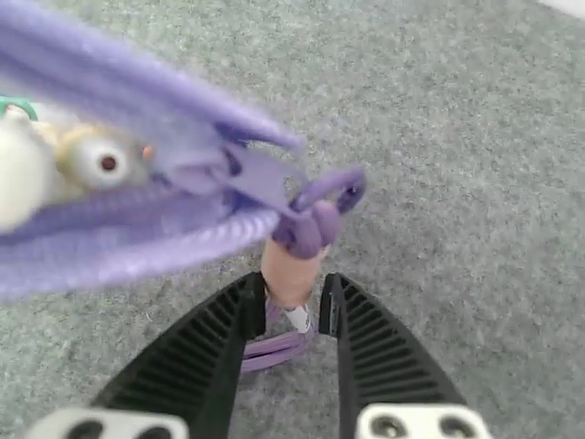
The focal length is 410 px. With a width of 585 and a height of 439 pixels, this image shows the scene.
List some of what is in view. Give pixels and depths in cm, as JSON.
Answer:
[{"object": "purple zip slider", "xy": [242, 174], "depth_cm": 6.7}]

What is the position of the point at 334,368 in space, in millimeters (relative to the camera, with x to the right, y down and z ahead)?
(16, 72, 200)

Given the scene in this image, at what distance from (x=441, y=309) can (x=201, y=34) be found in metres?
0.231

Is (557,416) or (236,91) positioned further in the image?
(236,91)

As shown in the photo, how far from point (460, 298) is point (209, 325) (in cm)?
15.3

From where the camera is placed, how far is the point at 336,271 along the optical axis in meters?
0.219

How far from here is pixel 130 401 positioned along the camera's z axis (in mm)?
78

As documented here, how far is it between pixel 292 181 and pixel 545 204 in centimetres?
14.5

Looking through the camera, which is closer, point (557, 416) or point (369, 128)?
point (557, 416)

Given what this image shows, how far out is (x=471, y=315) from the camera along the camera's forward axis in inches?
8.32

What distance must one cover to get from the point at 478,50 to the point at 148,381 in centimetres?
28.9

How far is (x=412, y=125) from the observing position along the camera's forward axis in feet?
0.839

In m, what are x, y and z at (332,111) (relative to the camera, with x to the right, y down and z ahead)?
(0.019, -0.068, 0.259)

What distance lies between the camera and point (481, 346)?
205mm

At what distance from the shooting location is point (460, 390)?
19.8 cm

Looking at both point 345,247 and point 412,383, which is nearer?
point 412,383

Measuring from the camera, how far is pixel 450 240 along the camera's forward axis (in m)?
0.227

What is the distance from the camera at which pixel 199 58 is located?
0.893 ft
